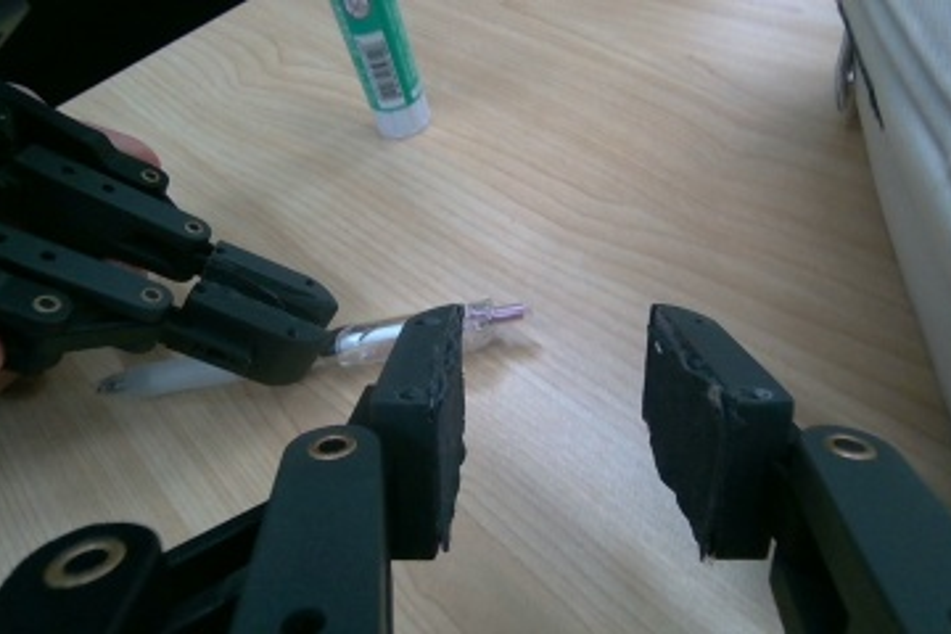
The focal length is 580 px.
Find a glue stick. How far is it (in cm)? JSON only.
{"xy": [379, 64], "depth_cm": 23.0}
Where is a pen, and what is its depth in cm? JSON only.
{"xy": [479, 318], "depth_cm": 18.2}
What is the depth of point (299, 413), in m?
0.18
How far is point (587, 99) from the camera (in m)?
0.26
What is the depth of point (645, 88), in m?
0.25
